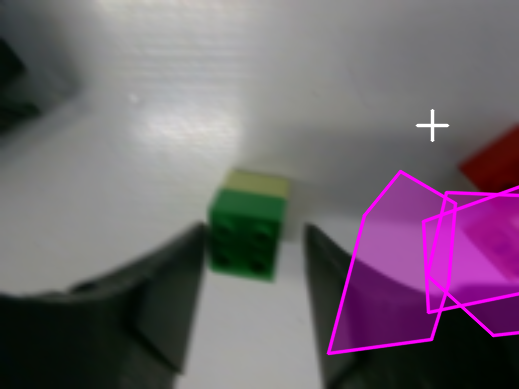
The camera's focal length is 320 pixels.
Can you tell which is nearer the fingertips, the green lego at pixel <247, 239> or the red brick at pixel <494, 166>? the green lego
